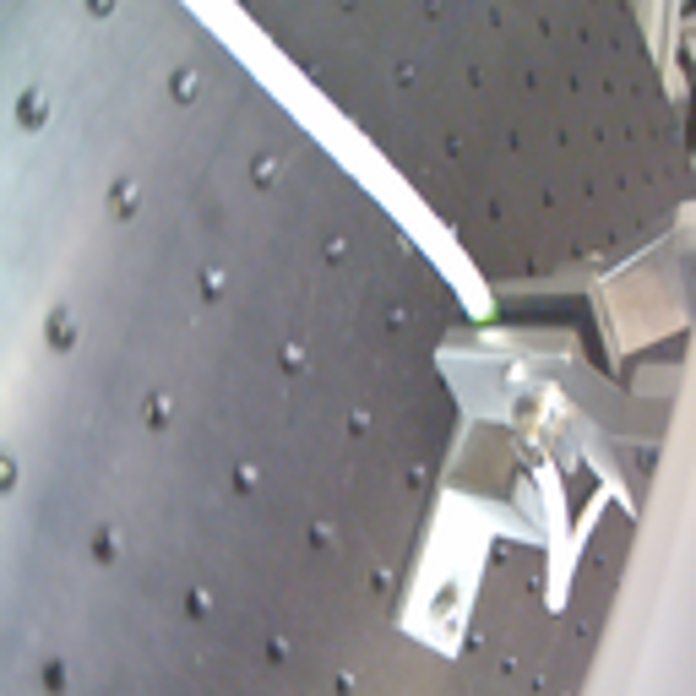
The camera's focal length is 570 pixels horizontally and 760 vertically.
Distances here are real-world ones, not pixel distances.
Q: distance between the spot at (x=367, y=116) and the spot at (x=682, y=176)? 24.8 centimeters.
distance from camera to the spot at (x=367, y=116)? 15.1 centimeters.
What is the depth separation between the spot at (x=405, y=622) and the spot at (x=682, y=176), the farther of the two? 14.4 centimeters.
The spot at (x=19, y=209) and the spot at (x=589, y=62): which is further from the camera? The spot at (x=589, y=62).
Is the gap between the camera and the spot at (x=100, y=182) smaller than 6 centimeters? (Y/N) N.
